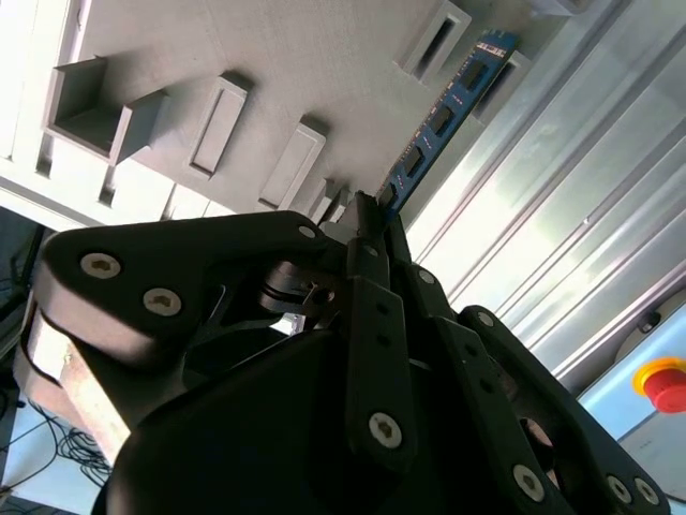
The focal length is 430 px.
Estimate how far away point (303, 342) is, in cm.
8.6
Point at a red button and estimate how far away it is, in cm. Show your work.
Position in the image: (666, 386)
Edges: (665, 369), (665, 412)
Size in the image = 412 - 369 = 43 px
Actual size ≈ 2.8 cm
Distance from the camera = focal length * actual size / size in the image = 430 * 2.8 / 43 = 28.0 cm
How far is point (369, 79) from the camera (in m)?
0.225
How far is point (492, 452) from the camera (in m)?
0.070
